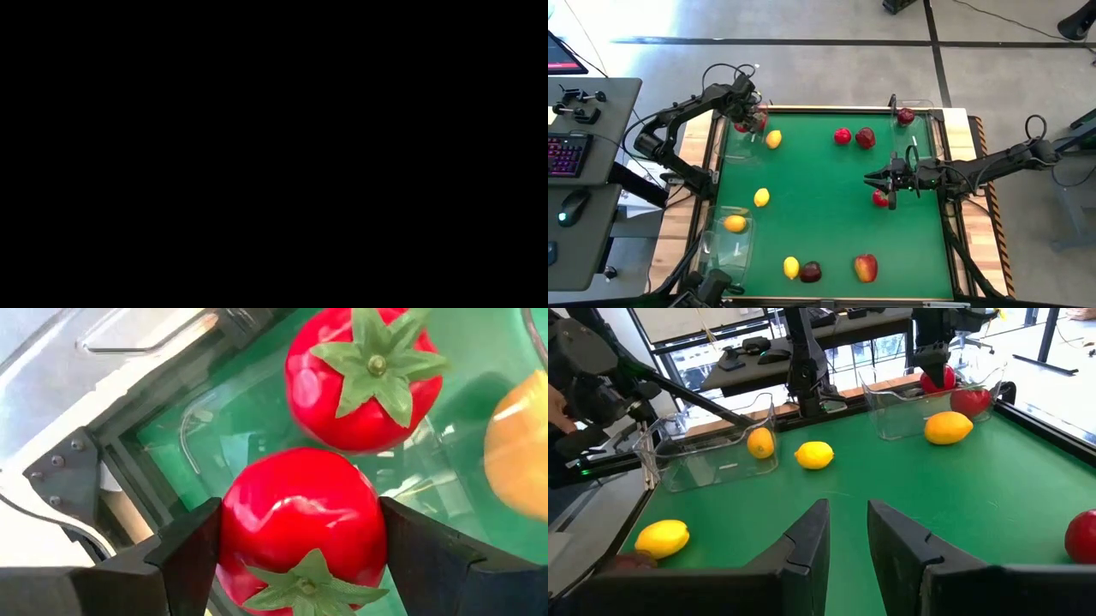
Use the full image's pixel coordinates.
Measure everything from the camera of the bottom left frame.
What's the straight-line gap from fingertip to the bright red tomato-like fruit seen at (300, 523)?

2.5 cm

